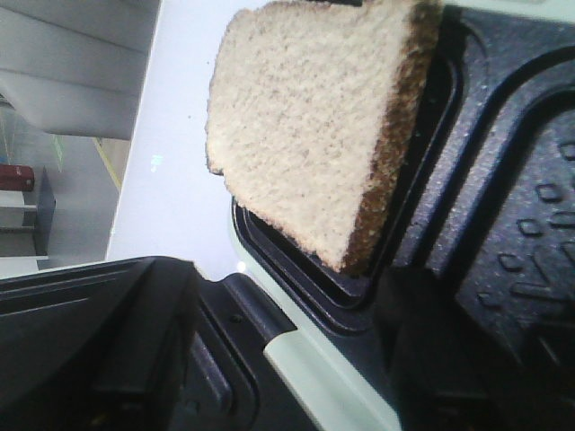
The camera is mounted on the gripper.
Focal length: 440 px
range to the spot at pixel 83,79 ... 44.8 inches
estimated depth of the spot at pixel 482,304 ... 5.6 inches
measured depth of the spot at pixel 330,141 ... 7.3 inches
